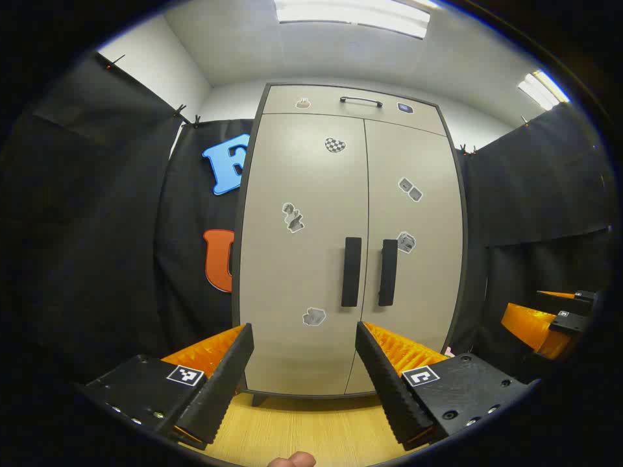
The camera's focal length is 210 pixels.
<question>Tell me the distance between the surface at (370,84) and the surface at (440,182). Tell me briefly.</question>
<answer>Looks like 1842 mm.</answer>
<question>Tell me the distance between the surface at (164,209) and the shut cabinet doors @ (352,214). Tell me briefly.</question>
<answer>Looks like 828 mm.</answer>
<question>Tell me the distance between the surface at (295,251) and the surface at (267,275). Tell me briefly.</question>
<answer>Looks like 75 mm.</answer>
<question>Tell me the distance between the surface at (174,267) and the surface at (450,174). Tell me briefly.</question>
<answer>Looks like 1041 mm.</answer>
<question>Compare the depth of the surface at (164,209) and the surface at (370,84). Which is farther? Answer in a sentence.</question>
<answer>The farther one is the surface at (370,84).</answer>
